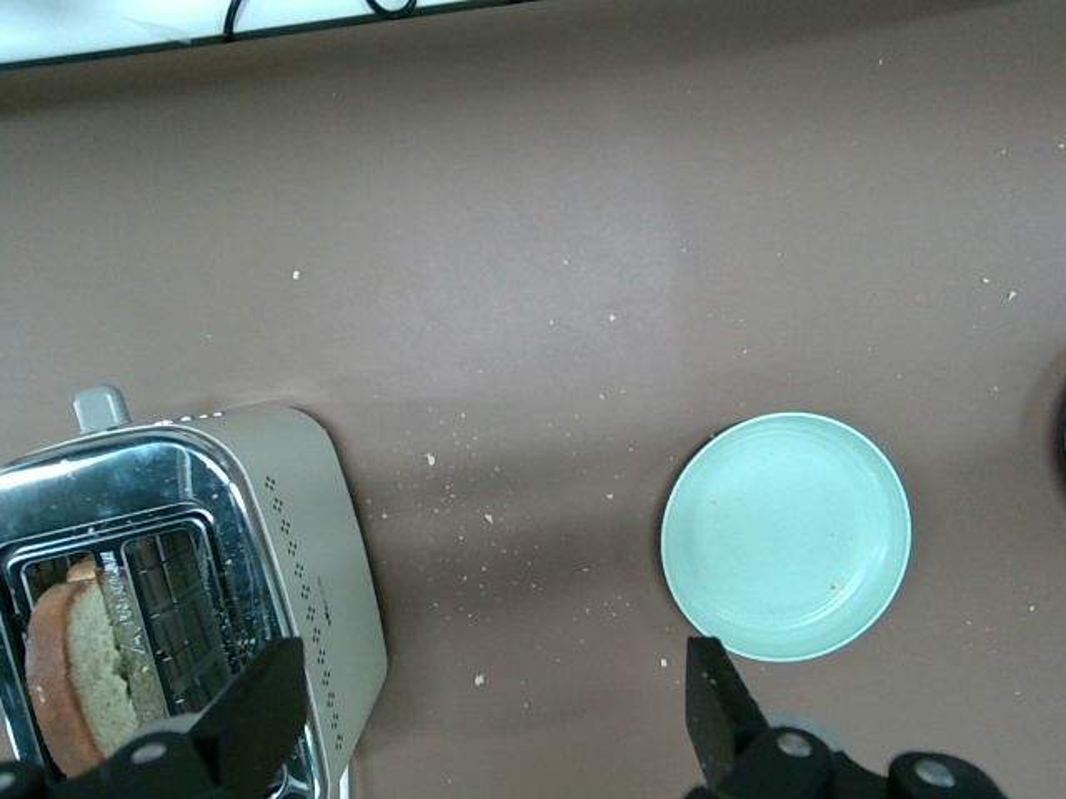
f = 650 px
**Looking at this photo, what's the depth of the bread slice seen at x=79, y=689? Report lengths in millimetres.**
299 millimetres, roughly.

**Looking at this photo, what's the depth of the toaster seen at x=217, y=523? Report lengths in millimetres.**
329 millimetres, roughly.

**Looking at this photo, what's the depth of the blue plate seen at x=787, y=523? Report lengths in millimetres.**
520 millimetres, roughly.

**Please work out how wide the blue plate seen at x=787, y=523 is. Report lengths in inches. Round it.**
Approximately 8 inches.

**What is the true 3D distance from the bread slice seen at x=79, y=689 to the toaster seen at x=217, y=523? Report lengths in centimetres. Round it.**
Approximately 9 centimetres.

